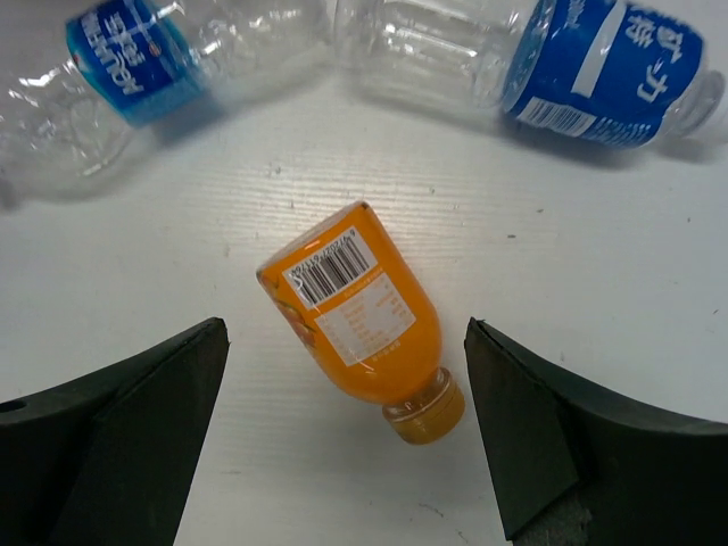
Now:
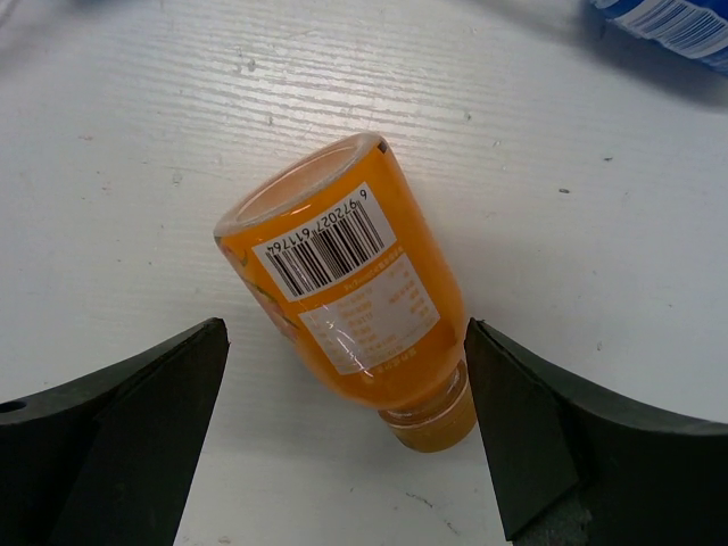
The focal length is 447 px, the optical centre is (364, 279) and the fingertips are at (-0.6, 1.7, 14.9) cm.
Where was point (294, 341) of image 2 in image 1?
[313, 346]
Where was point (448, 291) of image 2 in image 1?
[423, 304]
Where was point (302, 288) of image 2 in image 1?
[316, 298]
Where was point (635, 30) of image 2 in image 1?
[532, 122]
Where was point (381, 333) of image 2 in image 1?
[373, 329]
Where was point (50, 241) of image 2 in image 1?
[133, 304]
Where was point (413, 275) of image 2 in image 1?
[392, 288]
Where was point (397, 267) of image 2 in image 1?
[380, 281]
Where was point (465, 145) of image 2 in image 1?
[433, 210]
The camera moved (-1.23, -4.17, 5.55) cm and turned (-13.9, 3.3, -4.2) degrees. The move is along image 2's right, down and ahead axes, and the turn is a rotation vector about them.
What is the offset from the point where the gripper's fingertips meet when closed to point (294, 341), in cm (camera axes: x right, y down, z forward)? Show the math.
Match in image 1: (313, 346)
Lens distortion: small
Without the rotation = (313, 346) rotated by (13.9, -3.3, 4.2) degrees = (286, 232)
Parallax in y = 232 - 341 = -109 px
Pixels from centre = 232 - 279 = -47 px
Depth = (focal length × move down - pixels from centre × move ahead) / parallax = (447 × (-4.17) - (-47) × 5.55) / (-109) = (-1863.99 - (-260.85)) / (-109) = -1603.14 / (-109) = 14.7 cm
Right of the camera = (x - centre x) × depth / focal length = (294 - 364) × 14.7 / 447 = -2.3 cm
Down from the camera = (y - centre y) × depth / focal length = (341 - 279) × 14.7 / 447 = 2.0 cm
Offset = (right, down, depth) - fingertips = (-2.3, 2.0, 14.7) - (-0.6, 1.7, 14.9) = (-1.7, 0.3, -0.2) cm
Between the fingers? yes
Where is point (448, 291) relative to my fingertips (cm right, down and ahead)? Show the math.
Match in image 1: (423, 304)
Lens distortion: small
Without the rotation = (423, 304) rotated by (13.9, -3.3, 4.2) degrees = (400, 198)
Parallax in y = 198 - 291 = -93 px
Pixels from centre = 198 - 279 = -81 px
Depth = (focal length × move down - pixels from centre × move ahead) / parallax = (447 × (-4.17) - (-81) × 5.55) / (-93) = (-1863.99 - (-449.55)) / (-93) = -1414.44 / (-93) = 15.2 cm
Right of the camera = (x - centre x) × depth / focal length = (448 - 364) × 15.2 / 447 = 2.9 cm
Down from the camera = (y - centre y) × depth / focal length = (291 - 279) × 15.2 / 447 = 0.4 cm
Offset = (right, down, depth) - fingertips = (2.9, 0.4, 15.2) - (-0.6, 1.7, 14.9) = (3.5, -1.3, 0.3) cm
Between the fingers? maybe
